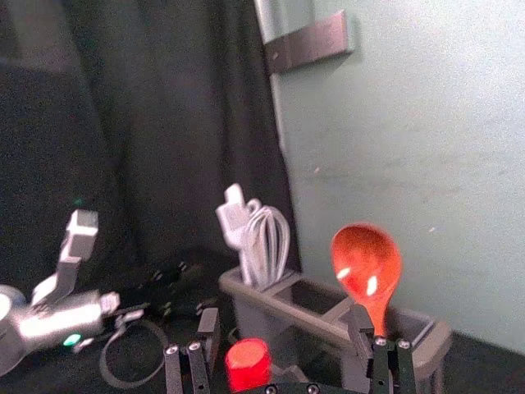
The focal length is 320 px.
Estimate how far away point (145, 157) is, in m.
0.857
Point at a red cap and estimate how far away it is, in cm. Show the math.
Pixel: (248, 360)
Edges: (227, 368), (270, 359)
Size in the image = √((270 − 227)² + (368 − 359)²) = 44 px
Actual size ≈ 3.1 cm
Depth = focal length × actual size / size in the image = 320 × 3.1 / 44 = 22.5 cm
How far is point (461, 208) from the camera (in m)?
0.698
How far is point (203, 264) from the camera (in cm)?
82.8
